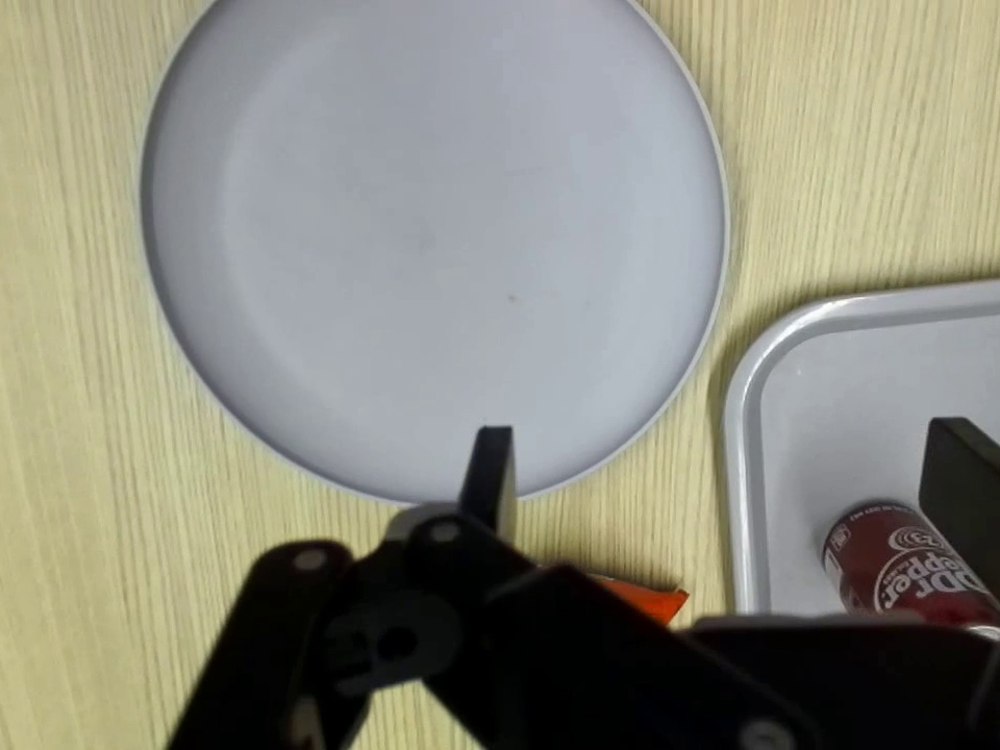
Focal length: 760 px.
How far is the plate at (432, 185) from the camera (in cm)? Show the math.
Real size ≈ 26.4 cm
Opposite edges: (146, 251), (726, 251)
Size in pixels = 726 − 146 = 580 px
Distance from the camera = focal length × real size ÷ size in pixels = 760 × 26.4 ÷ 580 = 34.6 cm
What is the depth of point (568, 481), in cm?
37.3
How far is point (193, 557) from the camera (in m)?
0.407
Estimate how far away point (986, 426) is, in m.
0.378
